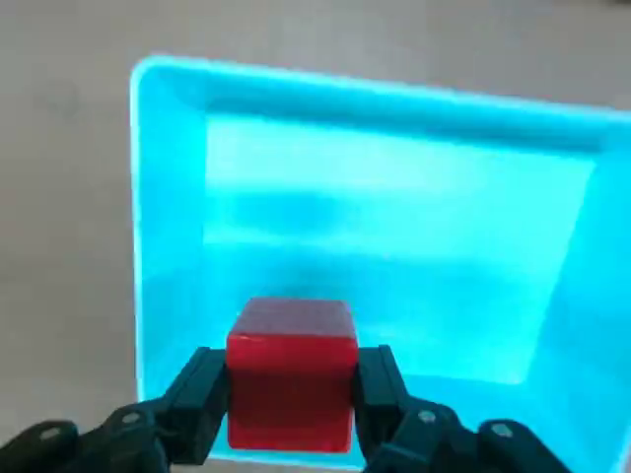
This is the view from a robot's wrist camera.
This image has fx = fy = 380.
Across, is the red block bigger than 20 mm? Answer yes or no.
yes

Not the pixel distance, the real one: how far is the cyan box located at (168, 196) from the red block located at (292, 371)? Tell me briefly.
About 157 mm apart.

Is the cyan box or is the red block the farther one from the camera? Tell me briefly.
The cyan box, by depth.

